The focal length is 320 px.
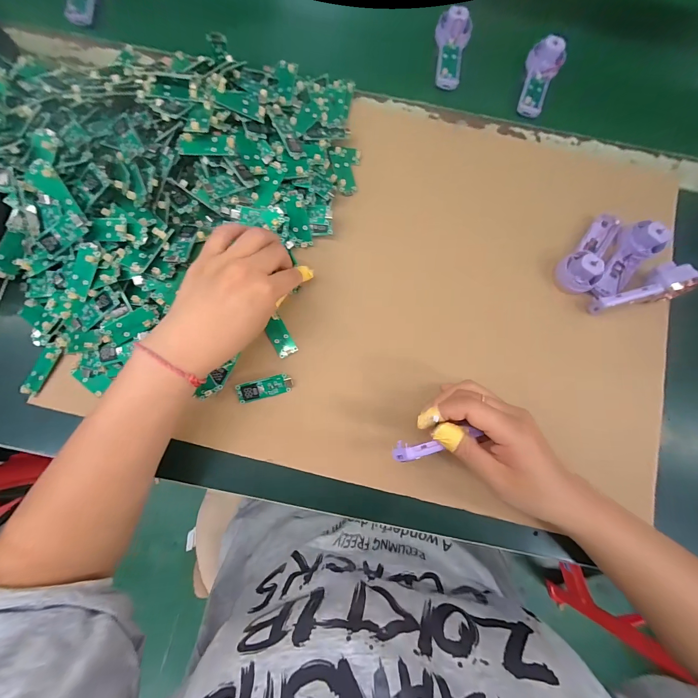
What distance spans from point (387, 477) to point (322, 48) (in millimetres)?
1009

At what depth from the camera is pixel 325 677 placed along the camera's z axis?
0.567ft

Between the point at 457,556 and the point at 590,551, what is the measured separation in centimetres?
11.8

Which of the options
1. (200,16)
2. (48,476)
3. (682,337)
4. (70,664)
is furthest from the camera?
(200,16)

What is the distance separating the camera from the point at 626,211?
0.331 metres

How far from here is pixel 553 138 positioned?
1.182 feet

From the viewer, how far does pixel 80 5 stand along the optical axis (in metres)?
0.366

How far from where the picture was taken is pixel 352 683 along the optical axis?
6.79 inches

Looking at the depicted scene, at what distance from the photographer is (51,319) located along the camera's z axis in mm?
294

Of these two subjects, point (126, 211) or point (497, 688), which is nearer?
point (497, 688)

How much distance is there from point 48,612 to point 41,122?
0.357 metres

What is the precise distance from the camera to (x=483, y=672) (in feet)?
0.638

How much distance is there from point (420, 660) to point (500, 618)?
0.088 metres

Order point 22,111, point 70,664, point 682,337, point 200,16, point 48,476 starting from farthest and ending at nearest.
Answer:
point 200,16, point 682,337, point 22,111, point 48,476, point 70,664

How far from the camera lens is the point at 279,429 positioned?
296 millimetres

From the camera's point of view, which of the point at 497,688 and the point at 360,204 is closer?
the point at 497,688

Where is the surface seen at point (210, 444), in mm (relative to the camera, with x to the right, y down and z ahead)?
(-126, 87, 287)

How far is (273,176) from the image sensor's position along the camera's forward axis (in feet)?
1.009

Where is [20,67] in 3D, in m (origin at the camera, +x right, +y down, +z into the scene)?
(-0.293, -0.251, 0.282)

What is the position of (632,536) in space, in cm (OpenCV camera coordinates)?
(21.6, 14.3, 24.0)

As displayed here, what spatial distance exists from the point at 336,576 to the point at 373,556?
2.79 inches

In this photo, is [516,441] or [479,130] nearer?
[516,441]

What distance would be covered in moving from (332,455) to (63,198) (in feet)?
1.045
